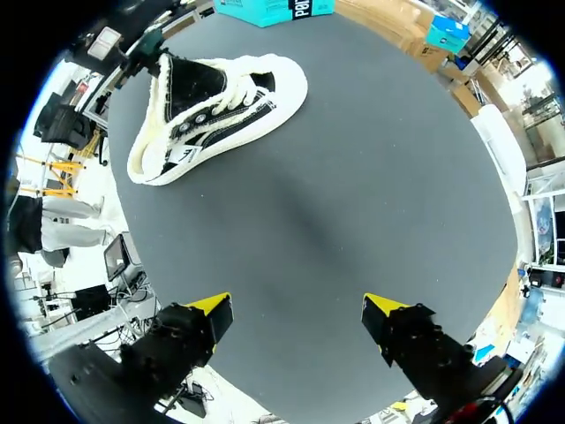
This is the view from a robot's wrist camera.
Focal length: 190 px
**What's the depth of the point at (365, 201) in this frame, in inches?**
Seen from the camera, the point at (365, 201) lies at a depth of 8.4 in.

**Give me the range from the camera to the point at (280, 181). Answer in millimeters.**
Seen from the camera, the point at (280, 181) lies at a depth of 219 mm.

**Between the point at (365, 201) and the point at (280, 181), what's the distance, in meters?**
The direct distance between the point at (365, 201) and the point at (280, 181) works out to 0.106 m.

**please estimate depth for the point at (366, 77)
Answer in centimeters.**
The estimated depth of the point at (366, 77) from the camera is 22.4 cm.

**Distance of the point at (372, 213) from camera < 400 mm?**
Yes

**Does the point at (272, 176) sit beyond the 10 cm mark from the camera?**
Yes

